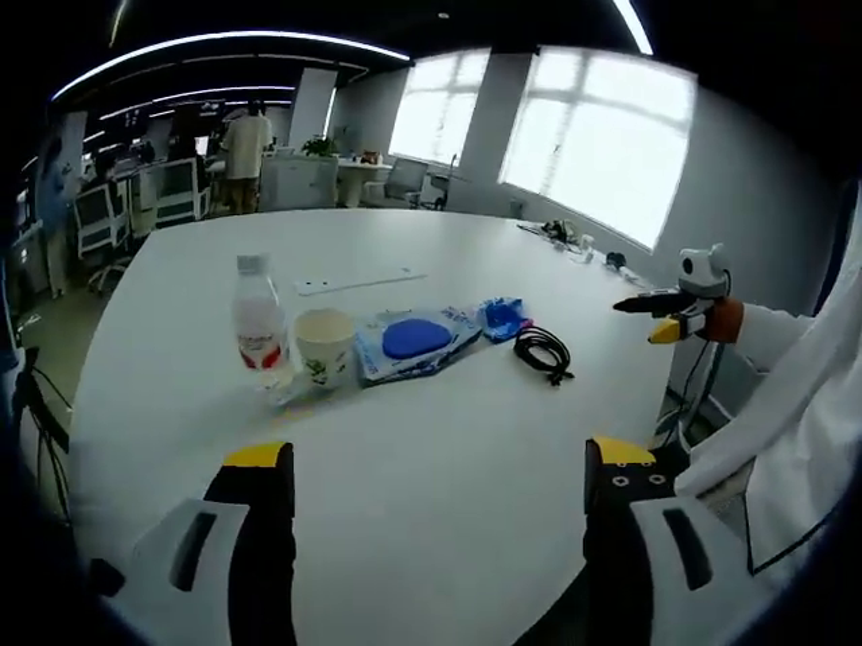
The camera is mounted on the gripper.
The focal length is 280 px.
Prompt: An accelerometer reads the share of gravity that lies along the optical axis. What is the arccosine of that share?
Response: 57°.

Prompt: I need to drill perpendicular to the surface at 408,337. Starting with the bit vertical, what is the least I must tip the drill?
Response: 3°.

